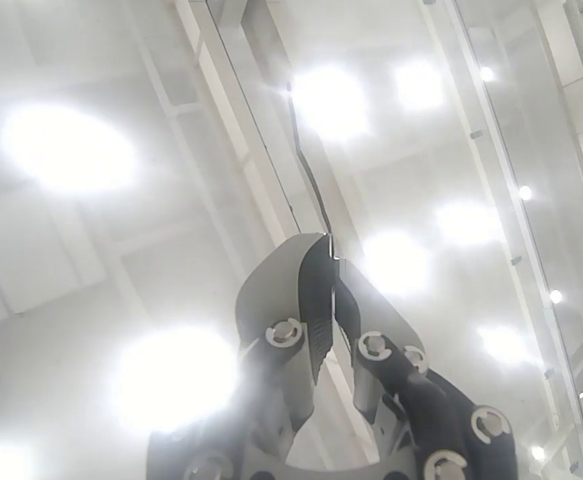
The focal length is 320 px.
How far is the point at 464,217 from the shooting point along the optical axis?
396.7 cm

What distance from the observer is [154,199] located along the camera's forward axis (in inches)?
172.72

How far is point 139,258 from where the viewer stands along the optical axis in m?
4.09

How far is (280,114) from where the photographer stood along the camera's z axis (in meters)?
5.02

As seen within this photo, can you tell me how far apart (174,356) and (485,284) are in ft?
13.46

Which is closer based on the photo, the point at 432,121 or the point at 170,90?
the point at 432,121

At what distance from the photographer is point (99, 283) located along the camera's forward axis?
12.601 feet

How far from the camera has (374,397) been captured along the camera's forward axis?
77 mm

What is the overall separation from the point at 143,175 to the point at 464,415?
4.83 m

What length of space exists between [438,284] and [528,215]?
1475 millimetres

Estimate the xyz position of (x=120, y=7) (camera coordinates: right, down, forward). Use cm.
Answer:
(-234.8, -319.3, 475.8)

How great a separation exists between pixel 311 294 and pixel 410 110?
452.6cm

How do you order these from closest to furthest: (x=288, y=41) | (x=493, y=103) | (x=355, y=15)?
1. (x=493, y=103)
2. (x=355, y=15)
3. (x=288, y=41)

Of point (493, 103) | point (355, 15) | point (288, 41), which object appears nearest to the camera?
point (493, 103)

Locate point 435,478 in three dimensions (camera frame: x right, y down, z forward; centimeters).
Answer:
(2.7, 4.6, 5.4)

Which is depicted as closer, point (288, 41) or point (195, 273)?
point (195, 273)

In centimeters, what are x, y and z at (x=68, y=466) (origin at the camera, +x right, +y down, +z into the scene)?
(-225.2, 226.5, 318.7)

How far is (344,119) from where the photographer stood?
4.49m

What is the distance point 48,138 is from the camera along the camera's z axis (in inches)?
157.67

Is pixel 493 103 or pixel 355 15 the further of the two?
pixel 355 15

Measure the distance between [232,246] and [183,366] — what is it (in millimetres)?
1694

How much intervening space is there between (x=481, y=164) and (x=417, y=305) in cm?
205.4

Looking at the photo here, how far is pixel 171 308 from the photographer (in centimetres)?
407.1
